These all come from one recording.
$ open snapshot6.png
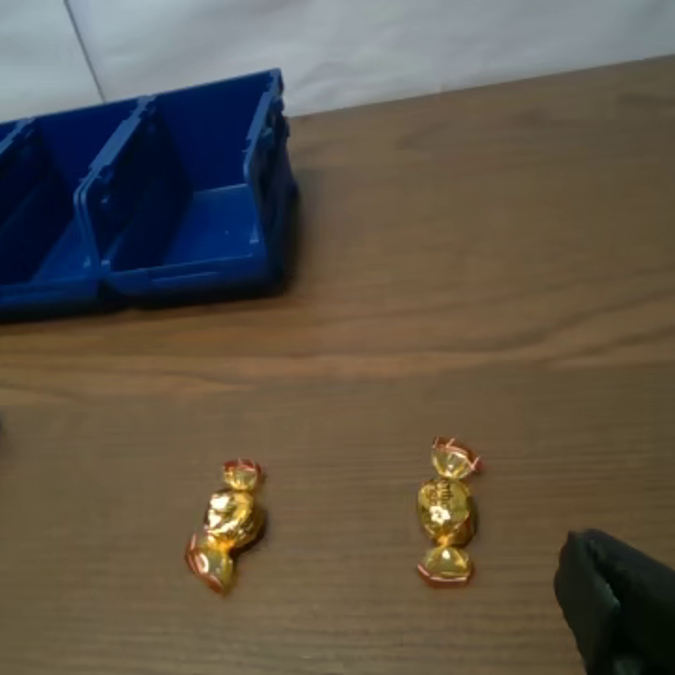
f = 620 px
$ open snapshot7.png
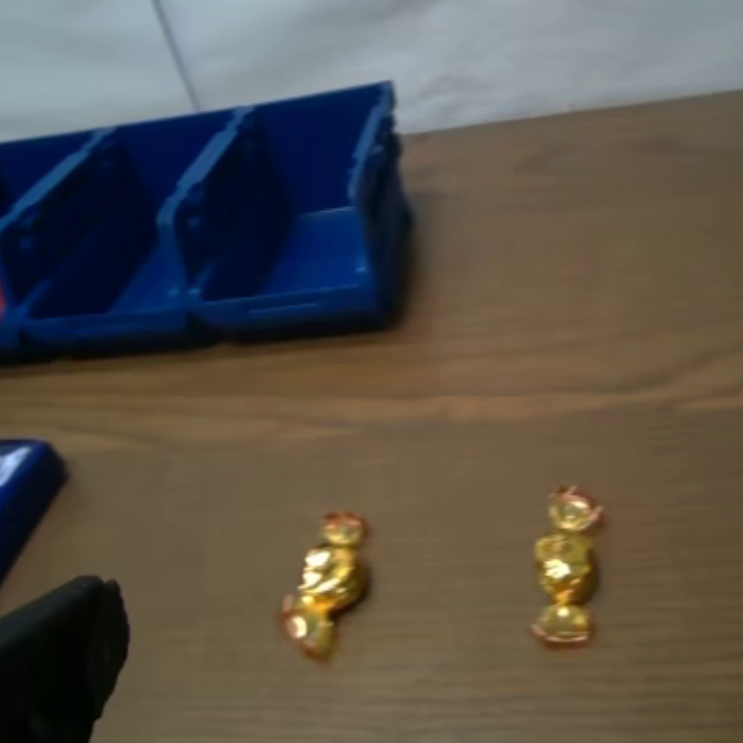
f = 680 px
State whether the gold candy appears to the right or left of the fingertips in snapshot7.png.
right

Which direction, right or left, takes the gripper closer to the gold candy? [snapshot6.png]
left

